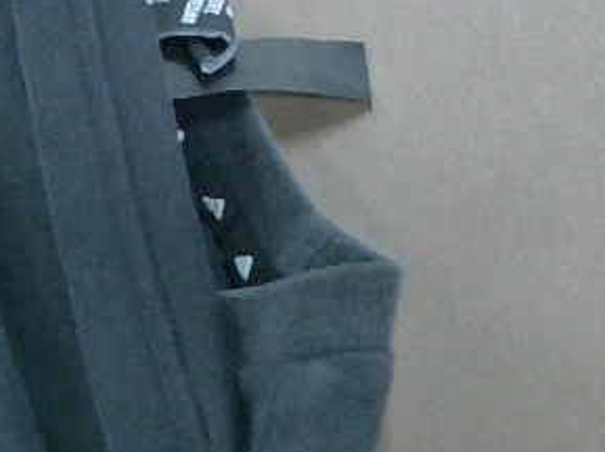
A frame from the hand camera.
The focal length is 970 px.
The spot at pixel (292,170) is 0.0 cm above the table.
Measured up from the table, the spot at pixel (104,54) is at 3.1 cm.
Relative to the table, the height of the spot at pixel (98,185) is 2.9 cm.
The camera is 20.2 cm above the table.
